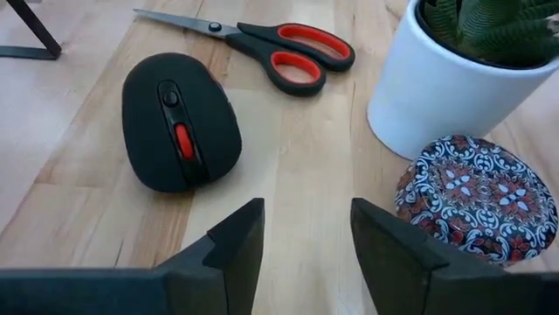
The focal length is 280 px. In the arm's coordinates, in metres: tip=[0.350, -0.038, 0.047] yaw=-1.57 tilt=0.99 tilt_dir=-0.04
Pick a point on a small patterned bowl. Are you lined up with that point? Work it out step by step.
Small patterned bowl: pixel (474, 197)
Where the gripper would land if lowered straight down: (295, 251)
Gap right in the picture ≈ 0.076 m
Gap up in the picture ≈ 0.011 m
Picture right, in the arm's axes = (cos(yaw), sin(yaw)) = (cos(-1.57), sin(-1.57)) = (0.001, -1.000)
Picture up, in the arm's axes = (-sin(yaw), cos(yaw)) = (1.000, 0.001)
Move = gap right × picture right + gap up × picture up = 0.076 × (0.001, -1.000) + 0.011 × (1.000, 0.001) = (0.011, -0.076) m
New position = tip + move = (0.350, -0.038) + (0.011, -0.076) = (0.361, -0.114) m
Length of the move = √(0.011² + (-0.076)²) = 0.077 m
Lined up (within 0.02 m)? 0.077 ≥ 0.02, so no
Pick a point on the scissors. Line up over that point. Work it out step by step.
Scissors: pixel (272, 44)
Where the gripper would land if lowered straight down: (295, 251)
Gap right in the picture ≈ -0.016 m
Gap up in the picture ≈ 0.160 m
Picture right, in the arm's axes = (cos(yaw), sin(yaw)) = (cos(-1.57), sin(-1.57)) = (0.001, -1.000)
Picture up, in the arm's axes = (-sin(yaw), cos(yaw)) = (1.000, 0.001)
Move = gap right × picture right + gap up × picture up = -0.016 × (0.001, -1.000) + 0.160 × (1.000, 0.001) = (0.160, 0.016) m
New position = tip + move = (0.350, -0.038) + (0.160, 0.016) = (0.510, -0.022) m
Length of the move = √(0.160² + 0.016²) = 0.161 m
Already lined up (within 0.02 m)? 0.161 ≥ 0.02, so no
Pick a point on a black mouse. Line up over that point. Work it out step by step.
Black mouse: pixel (181, 131)
Where the gripper would land if lowered straight down: (295, 251)
Gap right in the picture ≈ -0.062 m
Gap up in the picture ≈ 0.050 m
Picture right, in the arm's axes = (cos(yaw), sin(yaw)) = (cos(-1.57), sin(-1.57)) = (0.001, -1.000)
Picture up, in the arm's axes = (-sin(yaw), cos(yaw)) = (1.000, 0.001)
Move = gap right × picture right + gap up × picture up = -0.062 × (0.001, -1.000) + 0.050 × (1.000, 0.001) = (0.050, 0.062) m
New position = tip + move = (0.350, -0.038) + (0.050, 0.062) = (0.400, 0.024) m
Length of the move = √(0.050² + 0.062²) = 0.080 m
Already lined up (within 0.02 m)? 0.080 ≥ 0.02, so no
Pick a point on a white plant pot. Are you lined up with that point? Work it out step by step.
White plant pot: pixel (443, 95)
Where the gripper would land if lowered straight down: (295, 251)
Gap right in the picture ≈ 0.068 m
Gap up in the picture ≈ 0.058 m
Picture right, in the arm's axes = (cos(yaw), sin(yaw)) = (cos(-1.57), sin(-1.57)) = (0.001, -1.000)
Picture up, in the arm's axes = (-sin(yaw), cos(yaw)) = (1.000, 0.001)
Move = gap right × picture right + gap up × picture up = 0.068 × (0.001, -1.000) + 0.058 × (1.000, 0.001) = (0.058, -0.068) m
New position = tip + move = (0.350, -0.038) + (0.058, -0.068) = (0.408, -0.106) m
Length of the move = √(0.058² + (-0.068)²) = 0.089 m
Lined up (within 0.02 m)? 0.089 ≥ 0.02, so no
